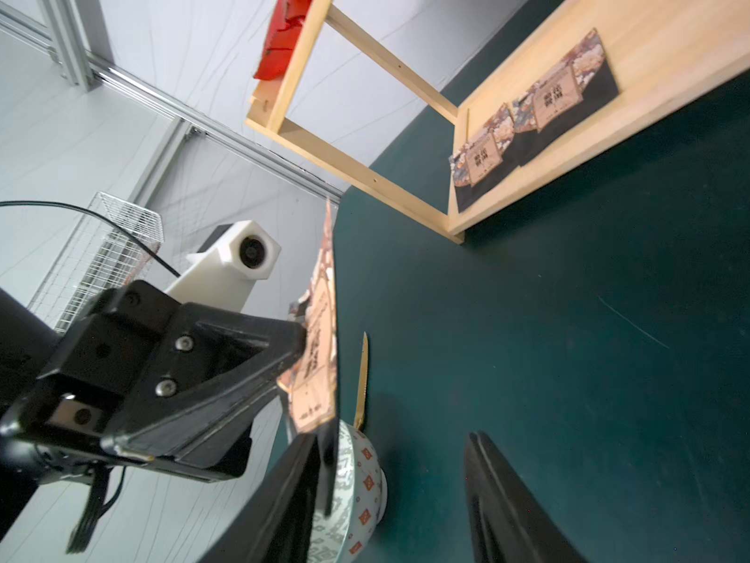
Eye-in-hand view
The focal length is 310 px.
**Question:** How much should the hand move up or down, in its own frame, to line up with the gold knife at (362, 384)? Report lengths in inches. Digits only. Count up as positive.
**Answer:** -8.2

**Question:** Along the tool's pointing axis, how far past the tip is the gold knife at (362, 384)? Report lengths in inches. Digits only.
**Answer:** 9.3

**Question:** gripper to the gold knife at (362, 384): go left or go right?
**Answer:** left

